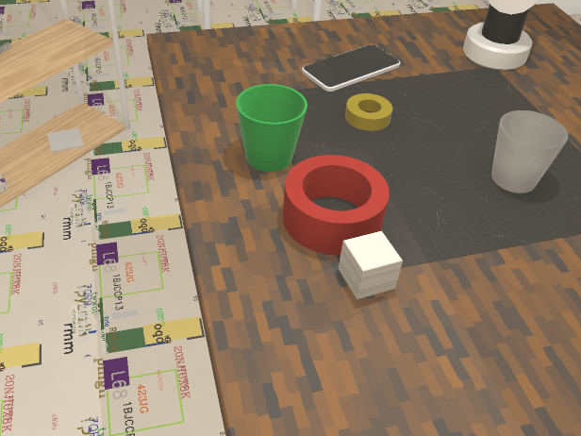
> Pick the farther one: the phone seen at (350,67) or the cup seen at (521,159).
the phone
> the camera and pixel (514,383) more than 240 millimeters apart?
yes
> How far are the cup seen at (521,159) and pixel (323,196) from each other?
approximately 230 millimeters
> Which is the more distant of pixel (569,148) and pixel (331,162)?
pixel (569,148)
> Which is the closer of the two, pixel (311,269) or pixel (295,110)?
pixel (311,269)
